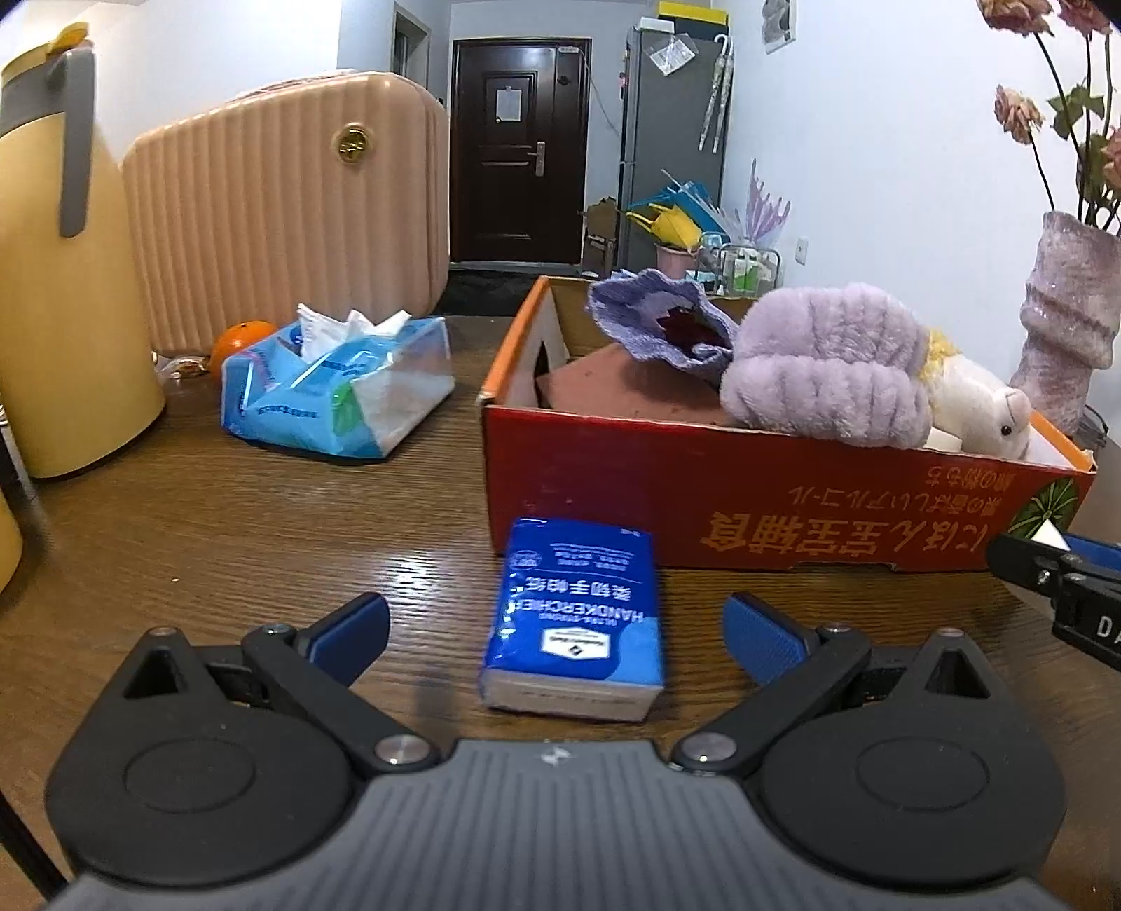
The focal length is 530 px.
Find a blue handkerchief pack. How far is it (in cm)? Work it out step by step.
Pixel: (575, 617)
Opposite edges: (496, 611), (660, 628)
Size in the image = √((660 - 496)² + (628 - 611)²) = 165 px
Actual size ≈ 5.2 cm
Distance = focal length × actual size / size in the image = 530 × 5.2 / 165 = 16.7 cm
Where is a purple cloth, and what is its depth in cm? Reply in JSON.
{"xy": [659, 323], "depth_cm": 24.6}
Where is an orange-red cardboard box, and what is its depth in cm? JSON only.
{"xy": [771, 505], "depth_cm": 19.3}
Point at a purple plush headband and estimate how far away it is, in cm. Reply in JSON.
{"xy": [827, 365], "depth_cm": 16.3}
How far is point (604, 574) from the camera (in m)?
0.177
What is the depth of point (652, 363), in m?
0.260
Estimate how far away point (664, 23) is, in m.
2.026
